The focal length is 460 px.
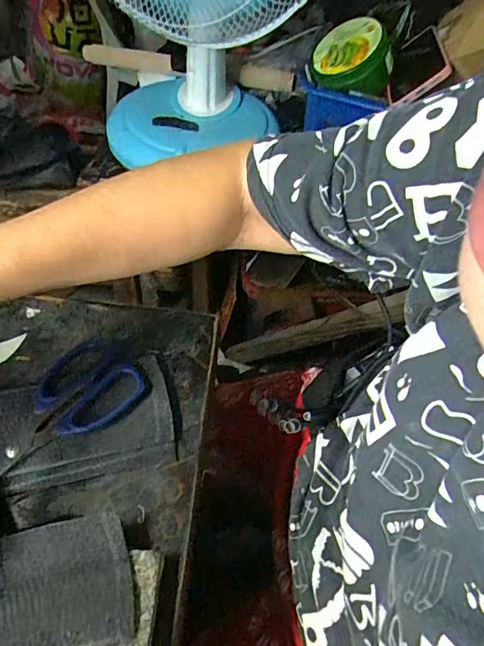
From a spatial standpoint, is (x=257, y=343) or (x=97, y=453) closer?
(x=97, y=453)

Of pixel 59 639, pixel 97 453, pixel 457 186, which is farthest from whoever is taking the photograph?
pixel 97 453

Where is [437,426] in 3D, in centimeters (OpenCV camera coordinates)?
(11.5, 6.1, 27.1)

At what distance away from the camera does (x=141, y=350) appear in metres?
0.428

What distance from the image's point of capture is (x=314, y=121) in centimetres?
65.9

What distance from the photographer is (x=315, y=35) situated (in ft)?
2.707

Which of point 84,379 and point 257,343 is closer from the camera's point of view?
point 84,379

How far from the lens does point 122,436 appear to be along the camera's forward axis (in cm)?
37.4

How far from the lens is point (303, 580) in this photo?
412 mm

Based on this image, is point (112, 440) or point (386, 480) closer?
point (386, 480)

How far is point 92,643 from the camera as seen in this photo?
281mm

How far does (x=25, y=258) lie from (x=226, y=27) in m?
0.445

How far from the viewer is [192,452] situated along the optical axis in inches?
14.86

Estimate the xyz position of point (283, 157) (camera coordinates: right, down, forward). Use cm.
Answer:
(2.8, -11.3, 31.7)

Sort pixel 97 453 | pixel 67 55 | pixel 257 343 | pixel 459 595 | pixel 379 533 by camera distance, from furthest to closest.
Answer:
pixel 67 55 → pixel 257 343 → pixel 97 453 → pixel 379 533 → pixel 459 595

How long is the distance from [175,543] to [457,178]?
302 millimetres

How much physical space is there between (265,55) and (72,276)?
70.0 centimetres

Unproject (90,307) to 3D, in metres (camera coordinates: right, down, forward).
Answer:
(-0.149, -0.015, 0.456)

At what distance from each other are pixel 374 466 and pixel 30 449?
0.849ft

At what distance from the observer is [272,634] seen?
1.481 ft

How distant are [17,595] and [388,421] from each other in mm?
262

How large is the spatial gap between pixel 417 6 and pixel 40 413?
727 millimetres

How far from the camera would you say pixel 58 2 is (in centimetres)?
160.5
